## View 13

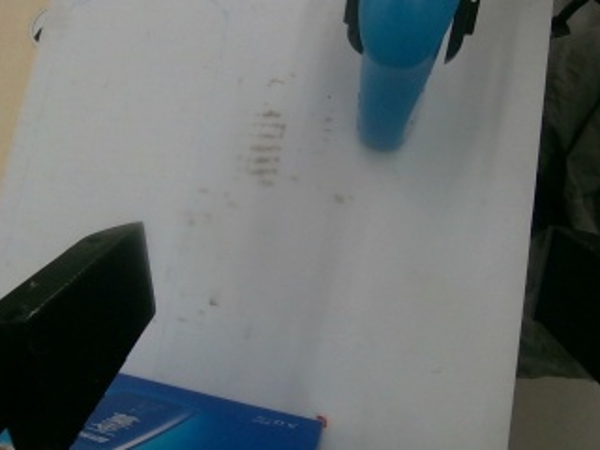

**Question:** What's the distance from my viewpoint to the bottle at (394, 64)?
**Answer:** Estimated at 22.6 centimeters.

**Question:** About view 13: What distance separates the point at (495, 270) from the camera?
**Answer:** Close to 33.5 centimeters.

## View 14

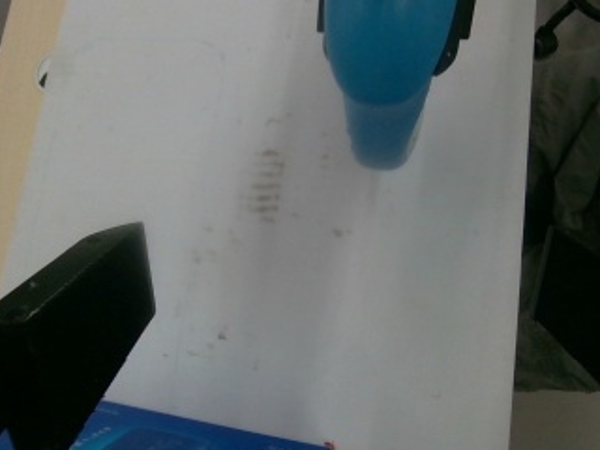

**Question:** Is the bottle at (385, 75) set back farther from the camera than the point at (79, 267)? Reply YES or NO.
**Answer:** YES

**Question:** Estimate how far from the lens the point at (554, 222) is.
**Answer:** I'd say 47.9 centimeters.

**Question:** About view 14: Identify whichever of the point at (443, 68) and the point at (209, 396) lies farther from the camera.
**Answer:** The point at (209, 396), by depth.

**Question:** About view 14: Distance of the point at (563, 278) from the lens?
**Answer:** About 8.4 centimeters.

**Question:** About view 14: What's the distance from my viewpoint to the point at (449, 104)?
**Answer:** Around 38.6 centimeters.

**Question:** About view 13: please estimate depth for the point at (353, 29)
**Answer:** The camera is 26.3 centimeters from the point at (353, 29).

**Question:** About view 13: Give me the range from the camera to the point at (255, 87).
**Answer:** It's about 38.8 centimeters away.

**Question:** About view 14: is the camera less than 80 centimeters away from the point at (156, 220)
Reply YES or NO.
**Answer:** YES

